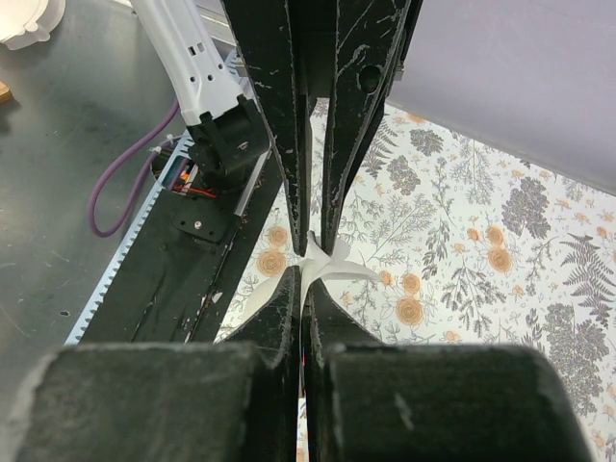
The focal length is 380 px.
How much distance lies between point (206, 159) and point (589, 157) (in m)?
0.710

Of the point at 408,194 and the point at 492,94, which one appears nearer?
the point at 408,194

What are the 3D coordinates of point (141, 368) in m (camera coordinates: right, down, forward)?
(-0.014, 0.012, 0.032)

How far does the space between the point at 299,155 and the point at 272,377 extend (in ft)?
0.364

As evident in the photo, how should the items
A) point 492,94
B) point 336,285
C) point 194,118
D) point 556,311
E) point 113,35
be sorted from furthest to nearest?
1. point 492,94
2. point 113,35
3. point 556,311
4. point 336,285
5. point 194,118

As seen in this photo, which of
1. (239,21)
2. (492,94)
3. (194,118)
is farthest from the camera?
(492,94)

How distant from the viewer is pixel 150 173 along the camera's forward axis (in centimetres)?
52.8

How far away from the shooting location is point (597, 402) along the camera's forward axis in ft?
1.706

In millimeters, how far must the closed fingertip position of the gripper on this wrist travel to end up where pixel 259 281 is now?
359

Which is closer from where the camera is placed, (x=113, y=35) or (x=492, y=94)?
(x=113, y=35)

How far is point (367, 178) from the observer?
0.597 meters

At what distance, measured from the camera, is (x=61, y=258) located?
18.16 inches

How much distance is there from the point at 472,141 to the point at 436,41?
0.181 m

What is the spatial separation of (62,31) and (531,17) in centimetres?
71.4

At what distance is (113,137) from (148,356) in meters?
0.589

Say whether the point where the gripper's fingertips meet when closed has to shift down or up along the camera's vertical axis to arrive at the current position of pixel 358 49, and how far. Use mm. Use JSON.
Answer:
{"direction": "up", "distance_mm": 74}

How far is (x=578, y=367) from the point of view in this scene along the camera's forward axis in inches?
21.09

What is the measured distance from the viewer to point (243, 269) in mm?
507

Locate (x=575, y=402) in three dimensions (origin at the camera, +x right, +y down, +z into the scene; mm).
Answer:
(370, 235, 514)

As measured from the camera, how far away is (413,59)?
25.23 inches

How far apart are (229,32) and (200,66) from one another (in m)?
0.336

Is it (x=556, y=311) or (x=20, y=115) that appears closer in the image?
(x=20, y=115)

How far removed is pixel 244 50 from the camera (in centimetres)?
12.0

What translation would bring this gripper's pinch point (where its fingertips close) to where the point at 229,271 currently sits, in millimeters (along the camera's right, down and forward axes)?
(-100, 35, 353)

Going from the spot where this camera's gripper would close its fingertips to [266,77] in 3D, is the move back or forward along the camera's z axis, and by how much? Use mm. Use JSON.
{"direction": "back", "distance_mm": 24}

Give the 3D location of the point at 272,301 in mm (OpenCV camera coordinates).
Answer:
(-9, 19, 106)

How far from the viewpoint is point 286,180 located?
0.495 ft
